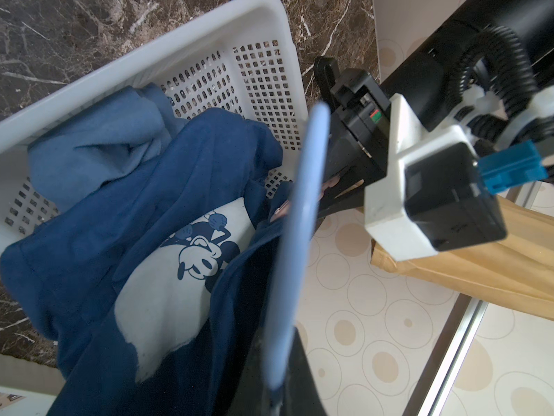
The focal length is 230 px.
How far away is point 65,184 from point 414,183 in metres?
0.242

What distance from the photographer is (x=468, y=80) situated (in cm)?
13.9

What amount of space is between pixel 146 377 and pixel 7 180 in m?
0.192

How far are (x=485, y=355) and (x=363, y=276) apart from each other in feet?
0.925

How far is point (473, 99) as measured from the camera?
14.2cm

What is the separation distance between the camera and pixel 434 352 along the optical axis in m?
0.529

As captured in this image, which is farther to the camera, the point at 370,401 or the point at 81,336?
the point at 370,401

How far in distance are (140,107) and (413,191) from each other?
0.225 m

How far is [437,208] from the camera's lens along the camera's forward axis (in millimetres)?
84

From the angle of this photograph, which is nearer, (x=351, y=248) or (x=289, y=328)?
(x=289, y=328)

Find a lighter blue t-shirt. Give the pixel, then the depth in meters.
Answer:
(96, 143), 0.185 meters

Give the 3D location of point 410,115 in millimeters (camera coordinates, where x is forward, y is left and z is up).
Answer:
(144, -83, 54)

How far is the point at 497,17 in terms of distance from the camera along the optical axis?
5.26 inches

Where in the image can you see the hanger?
(300, 230)

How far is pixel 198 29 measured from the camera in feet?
0.704

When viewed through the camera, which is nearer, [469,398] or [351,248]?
[469,398]

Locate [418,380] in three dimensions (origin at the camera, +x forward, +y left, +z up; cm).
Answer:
(52.1, -31.5, -35.9)

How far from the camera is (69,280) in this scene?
0.196 m

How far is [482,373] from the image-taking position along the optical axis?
47.9 cm
